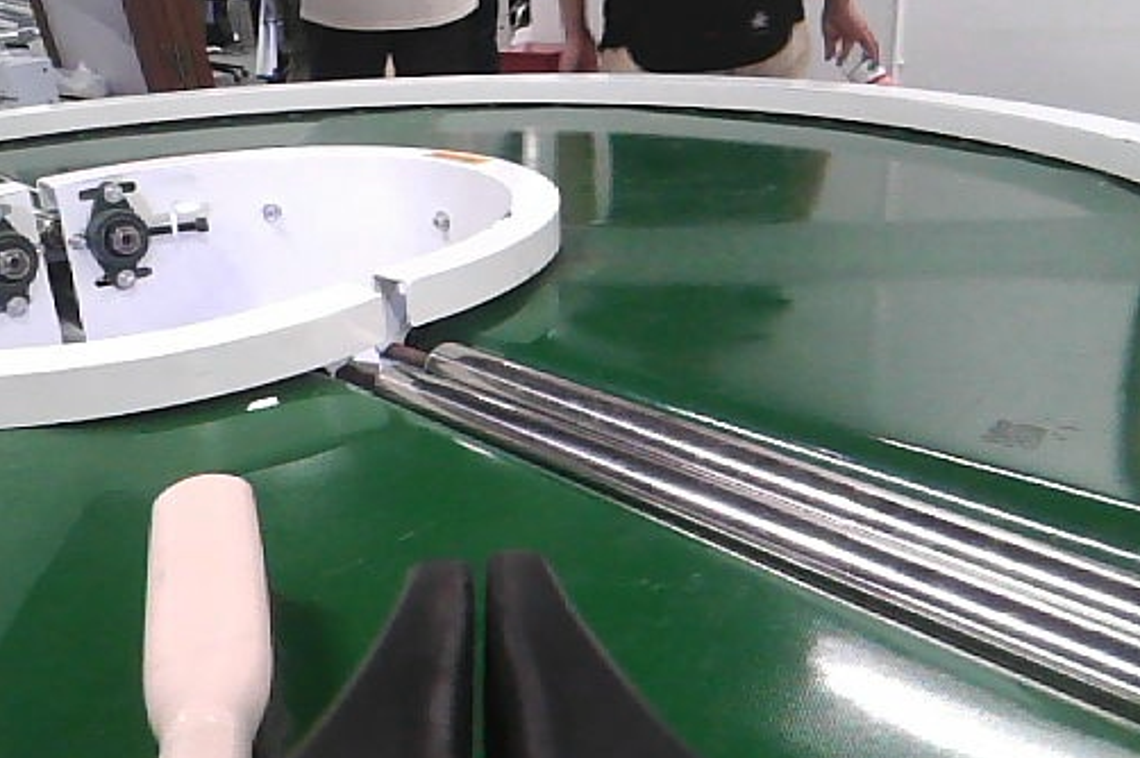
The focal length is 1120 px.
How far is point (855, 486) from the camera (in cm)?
50.6
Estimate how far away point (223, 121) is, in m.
1.668
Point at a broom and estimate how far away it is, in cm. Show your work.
Location: (207, 645)
Opposite edges: (143, 683), (272, 690)
Apparent size = √((272 − 143)² + (690 − 683)²) = 129 px
Physical size ≈ 3.8 cm
Distance = focal length × physical size / apparent size = 1120 × 3.8 / 129 = 33.0 cm
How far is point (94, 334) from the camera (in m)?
1.139
